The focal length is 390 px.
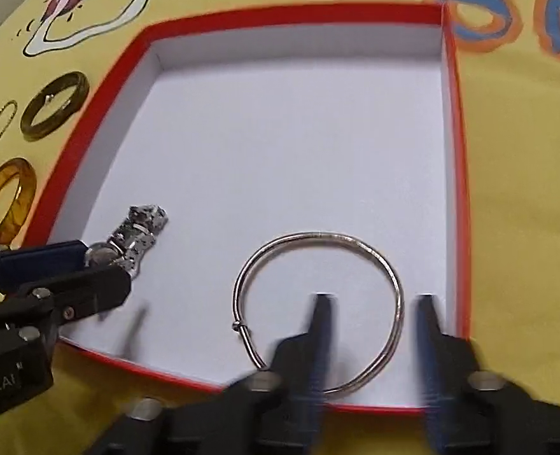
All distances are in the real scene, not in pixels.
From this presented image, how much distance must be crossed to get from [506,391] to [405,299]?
0.270 feet

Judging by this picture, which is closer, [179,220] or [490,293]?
[490,293]

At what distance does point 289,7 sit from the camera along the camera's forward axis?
21.0cm

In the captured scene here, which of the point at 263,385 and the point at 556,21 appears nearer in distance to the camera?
the point at 263,385

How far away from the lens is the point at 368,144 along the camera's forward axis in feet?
0.624

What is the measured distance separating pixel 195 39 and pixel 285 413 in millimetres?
240

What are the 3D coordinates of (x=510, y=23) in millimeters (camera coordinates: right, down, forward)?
(165, -155, 227)

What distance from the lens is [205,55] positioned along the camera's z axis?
24.9 centimetres

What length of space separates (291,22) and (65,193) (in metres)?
0.166

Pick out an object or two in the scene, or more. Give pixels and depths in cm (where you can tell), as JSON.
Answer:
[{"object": "red-rimmed white box", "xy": [459, 179], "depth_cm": 13.4}, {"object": "silver bangle", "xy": [400, 309]}]

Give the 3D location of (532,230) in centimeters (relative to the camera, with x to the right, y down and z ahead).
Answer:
(11.0, 0.3, 14.7)

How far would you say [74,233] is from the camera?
0.204 meters

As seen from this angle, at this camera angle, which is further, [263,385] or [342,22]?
[342,22]

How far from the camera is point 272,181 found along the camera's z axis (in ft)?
0.638

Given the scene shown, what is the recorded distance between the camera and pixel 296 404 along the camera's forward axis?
0.074 meters

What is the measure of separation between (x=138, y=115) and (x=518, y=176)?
0.774ft

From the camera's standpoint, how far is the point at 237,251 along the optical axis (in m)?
0.179

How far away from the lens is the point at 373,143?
190 millimetres
